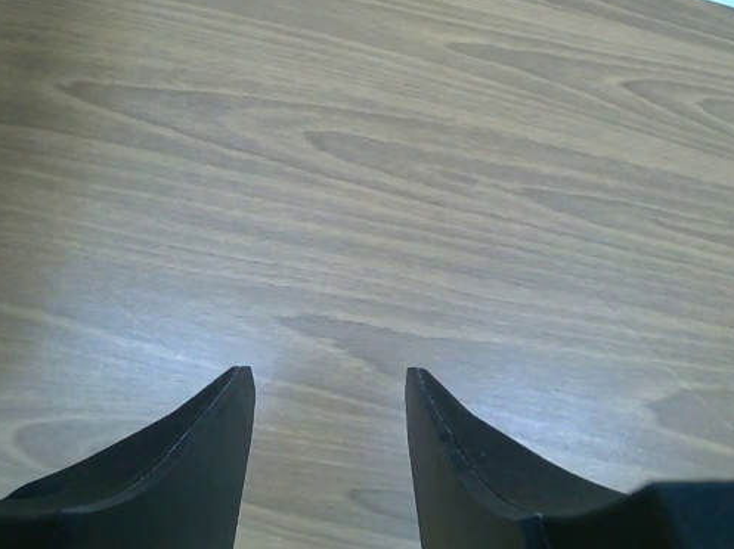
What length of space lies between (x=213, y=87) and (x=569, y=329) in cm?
21.7

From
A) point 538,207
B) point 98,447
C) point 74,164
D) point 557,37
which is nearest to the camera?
point 98,447

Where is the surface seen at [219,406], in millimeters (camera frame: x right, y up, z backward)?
(-29, -26, -111)

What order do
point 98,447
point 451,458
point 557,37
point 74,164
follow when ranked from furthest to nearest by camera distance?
point 557,37 > point 74,164 > point 98,447 > point 451,458

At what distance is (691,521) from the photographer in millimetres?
32

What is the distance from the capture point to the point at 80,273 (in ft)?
0.877

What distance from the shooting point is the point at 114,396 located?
0.258 metres

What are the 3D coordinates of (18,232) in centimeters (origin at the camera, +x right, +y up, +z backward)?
(-16.4, 2.0, -26.8)

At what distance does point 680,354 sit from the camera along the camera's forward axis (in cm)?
29.8

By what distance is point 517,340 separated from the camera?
289 millimetres

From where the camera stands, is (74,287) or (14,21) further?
(14,21)

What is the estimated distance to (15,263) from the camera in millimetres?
264

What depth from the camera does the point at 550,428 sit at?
28.2cm

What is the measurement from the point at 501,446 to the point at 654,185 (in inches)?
10.66

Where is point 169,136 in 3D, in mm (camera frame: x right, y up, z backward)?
(-98, 68, -286)

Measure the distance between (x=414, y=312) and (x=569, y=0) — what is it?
19.8 centimetres

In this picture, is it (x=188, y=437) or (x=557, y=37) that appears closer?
(x=188, y=437)

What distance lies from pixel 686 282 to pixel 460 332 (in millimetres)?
126

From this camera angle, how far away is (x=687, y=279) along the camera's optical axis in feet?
1.008

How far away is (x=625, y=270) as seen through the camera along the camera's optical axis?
0.304 metres

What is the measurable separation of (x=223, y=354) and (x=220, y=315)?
0.062 feet

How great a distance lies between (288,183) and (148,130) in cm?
7.4

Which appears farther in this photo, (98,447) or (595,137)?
(595,137)
